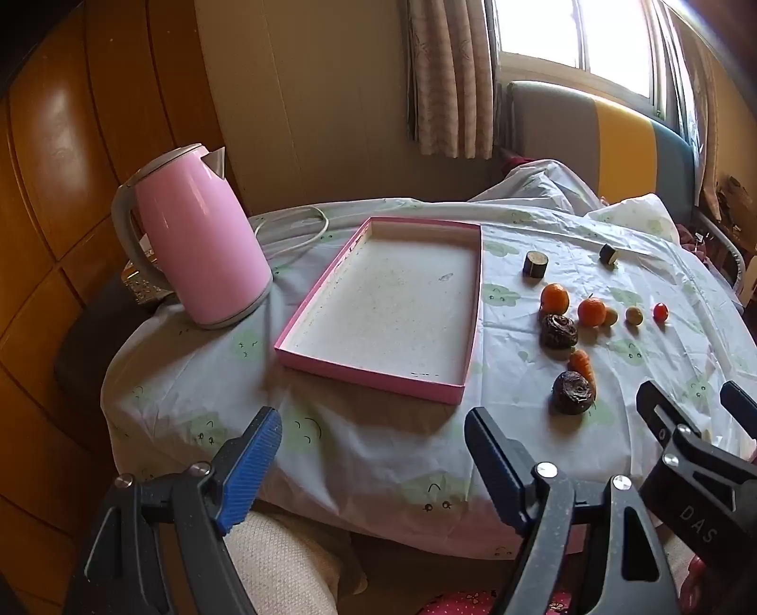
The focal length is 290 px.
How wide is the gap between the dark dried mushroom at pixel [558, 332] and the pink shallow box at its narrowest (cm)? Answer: 7.7 centimeters
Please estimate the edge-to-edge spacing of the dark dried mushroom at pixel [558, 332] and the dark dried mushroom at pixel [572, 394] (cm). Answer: 4.8 centimeters
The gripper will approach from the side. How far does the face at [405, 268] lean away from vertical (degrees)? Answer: 89°
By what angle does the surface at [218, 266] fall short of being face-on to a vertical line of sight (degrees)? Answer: 84°
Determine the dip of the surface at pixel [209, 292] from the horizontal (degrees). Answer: 84°
